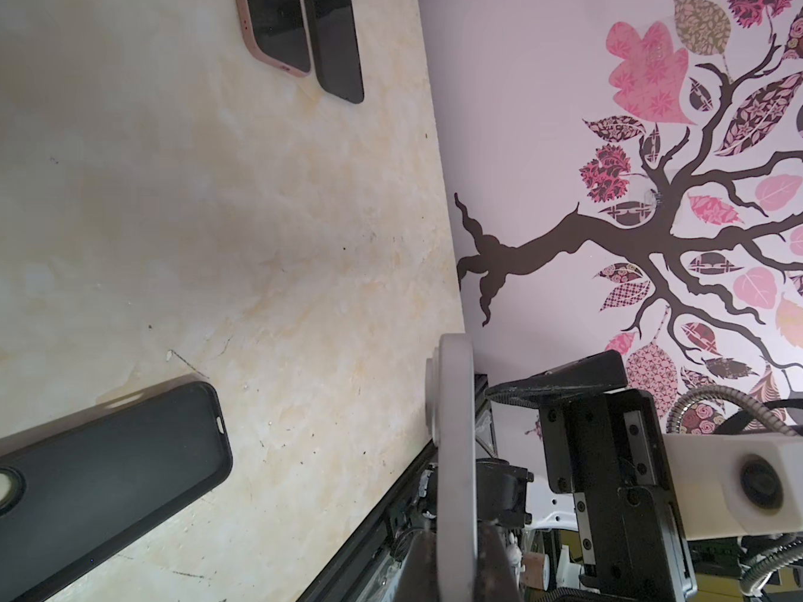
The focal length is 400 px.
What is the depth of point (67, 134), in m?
0.229
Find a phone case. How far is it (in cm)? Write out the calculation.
Position in the image: (102, 480)
Opposite edges: (40, 442), (92, 568)
Apparent span = sqrt((92 - 40)^2 + (568 - 442)^2) = 136 px
Real span ≈ 7.4 cm
Depth = focal length * real span / apparent span = 400 * 7.4 / 136 = 21.8 cm
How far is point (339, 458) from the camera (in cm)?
42.6
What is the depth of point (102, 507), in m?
0.234
